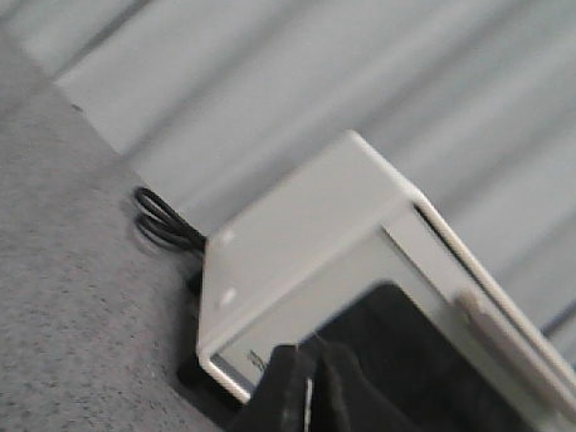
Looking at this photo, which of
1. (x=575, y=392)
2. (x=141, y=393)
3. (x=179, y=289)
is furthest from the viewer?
(x=179, y=289)

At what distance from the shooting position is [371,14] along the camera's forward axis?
0.656 metres

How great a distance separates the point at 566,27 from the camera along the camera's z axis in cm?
67.6

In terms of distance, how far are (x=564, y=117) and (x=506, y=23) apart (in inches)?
4.98

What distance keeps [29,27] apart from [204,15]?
17.6 cm

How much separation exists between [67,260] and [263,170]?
0.971ft

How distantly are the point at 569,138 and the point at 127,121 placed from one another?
0.495 m

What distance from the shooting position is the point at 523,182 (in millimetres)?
714

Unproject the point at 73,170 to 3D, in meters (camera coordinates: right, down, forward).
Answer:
(-0.184, -0.040, 0.544)

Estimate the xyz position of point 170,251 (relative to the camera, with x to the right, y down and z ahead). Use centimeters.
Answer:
(-11.4, 3.5, 60.8)

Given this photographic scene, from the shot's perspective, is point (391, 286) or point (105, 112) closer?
point (391, 286)

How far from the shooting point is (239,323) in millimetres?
401

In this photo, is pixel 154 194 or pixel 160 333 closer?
pixel 160 333

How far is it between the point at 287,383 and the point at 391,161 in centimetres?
62.3

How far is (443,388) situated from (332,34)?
0.388m

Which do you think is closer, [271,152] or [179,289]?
[179,289]

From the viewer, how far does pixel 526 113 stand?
2.273 ft

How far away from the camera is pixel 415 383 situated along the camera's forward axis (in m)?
0.443

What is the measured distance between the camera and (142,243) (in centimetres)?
56.2

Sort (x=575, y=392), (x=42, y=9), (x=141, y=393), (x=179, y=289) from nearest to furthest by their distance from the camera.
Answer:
(x=141, y=393) → (x=575, y=392) → (x=179, y=289) → (x=42, y=9)

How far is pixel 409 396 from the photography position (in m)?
0.446

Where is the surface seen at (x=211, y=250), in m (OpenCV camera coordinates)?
(-0.070, 0.032, 0.571)

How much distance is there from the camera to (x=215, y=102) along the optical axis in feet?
2.191
